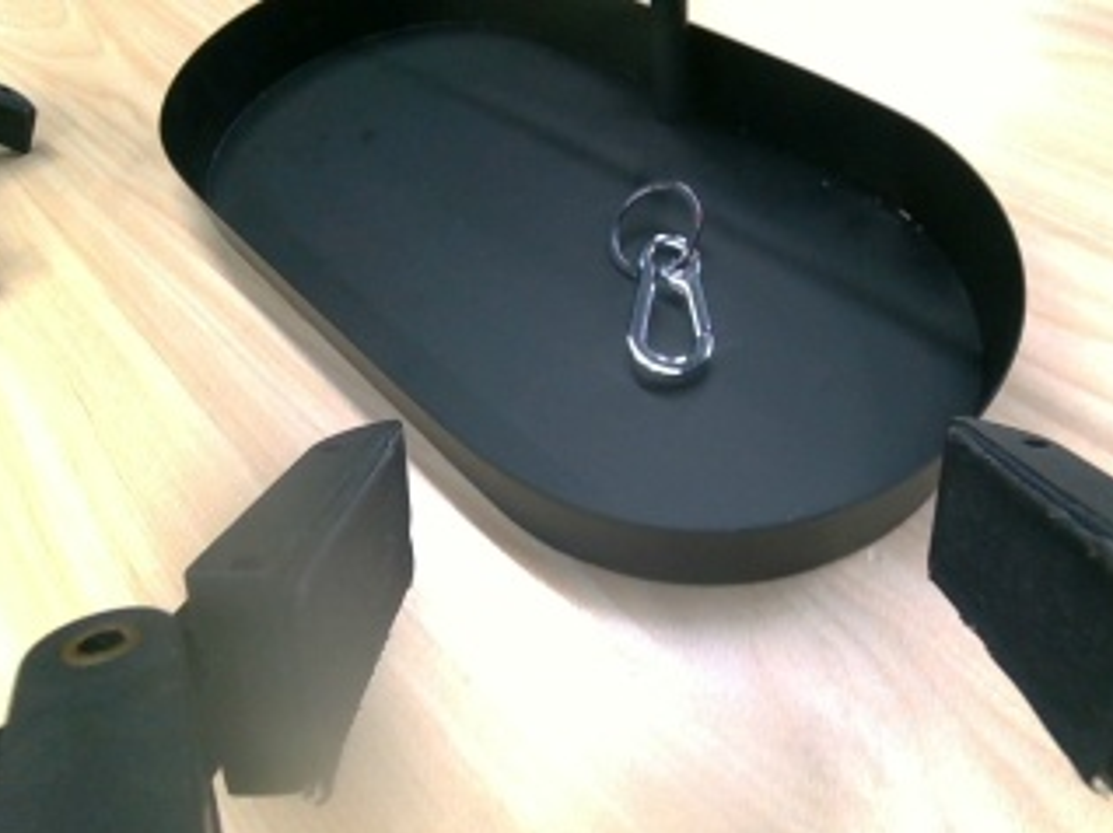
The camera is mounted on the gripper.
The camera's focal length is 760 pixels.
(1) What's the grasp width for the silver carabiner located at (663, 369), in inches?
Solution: roughly 0.8 inches
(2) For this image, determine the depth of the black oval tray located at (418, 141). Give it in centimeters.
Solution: Around 27.9 centimeters.
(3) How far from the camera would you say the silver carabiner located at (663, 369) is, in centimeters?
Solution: I'd estimate 20.3 centimeters.
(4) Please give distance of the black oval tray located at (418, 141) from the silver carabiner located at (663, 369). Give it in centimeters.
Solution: About 14.4 centimeters apart.
